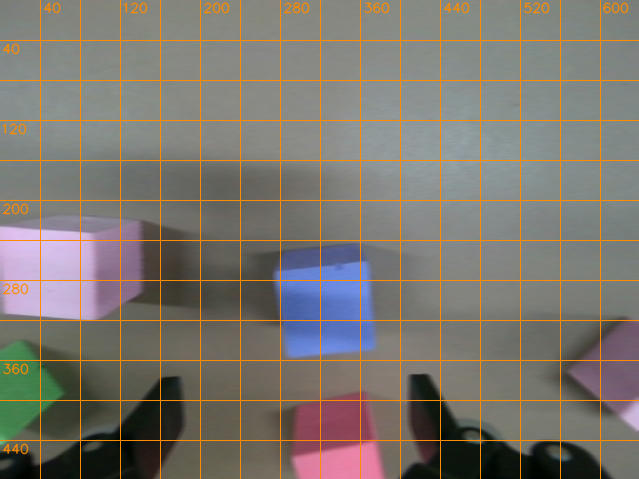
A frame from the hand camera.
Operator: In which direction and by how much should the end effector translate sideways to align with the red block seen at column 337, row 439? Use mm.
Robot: 23 millimetres to the right
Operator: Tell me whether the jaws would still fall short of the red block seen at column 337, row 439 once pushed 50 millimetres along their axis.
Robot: Yes
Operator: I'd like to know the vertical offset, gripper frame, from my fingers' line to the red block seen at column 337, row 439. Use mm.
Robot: 95 millimetres down
